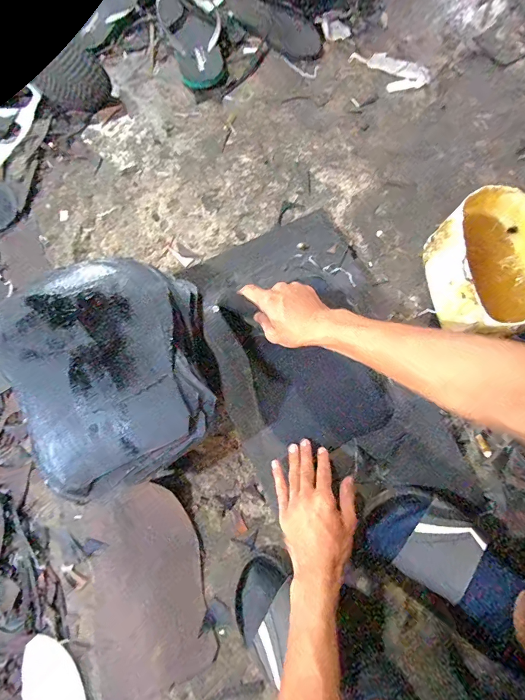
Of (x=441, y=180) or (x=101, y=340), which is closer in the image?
(x=101, y=340)

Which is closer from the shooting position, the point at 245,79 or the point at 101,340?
the point at 101,340

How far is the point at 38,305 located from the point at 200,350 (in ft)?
0.729

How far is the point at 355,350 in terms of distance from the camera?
0.408 metres

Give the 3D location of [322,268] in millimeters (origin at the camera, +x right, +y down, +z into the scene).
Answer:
(98, -134, 597)

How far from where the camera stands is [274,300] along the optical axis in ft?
1.499

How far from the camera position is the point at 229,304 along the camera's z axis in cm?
59.2

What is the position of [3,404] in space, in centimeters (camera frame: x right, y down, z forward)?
(-42.8, 9.0, 60.9)

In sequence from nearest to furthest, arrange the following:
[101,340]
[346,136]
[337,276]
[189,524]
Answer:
[101,340] → [189,524] → [337,276] → [346,136]

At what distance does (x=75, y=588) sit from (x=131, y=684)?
0.466 ft

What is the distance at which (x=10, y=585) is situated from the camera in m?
0.545

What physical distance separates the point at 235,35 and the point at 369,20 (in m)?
0.264

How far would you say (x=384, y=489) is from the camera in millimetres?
511

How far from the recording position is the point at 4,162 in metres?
0.652

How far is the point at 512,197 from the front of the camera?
0.493 metres

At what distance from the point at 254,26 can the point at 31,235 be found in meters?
0.574

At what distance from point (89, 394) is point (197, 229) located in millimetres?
337

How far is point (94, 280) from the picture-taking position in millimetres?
489

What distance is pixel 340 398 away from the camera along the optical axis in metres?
0.577

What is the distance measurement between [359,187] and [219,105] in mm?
305

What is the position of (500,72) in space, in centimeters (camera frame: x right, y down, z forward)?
(44.5, -51.9, 67.6)

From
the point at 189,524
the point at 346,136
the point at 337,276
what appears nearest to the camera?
the point at 189,524

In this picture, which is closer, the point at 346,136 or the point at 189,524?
the point at 189,524
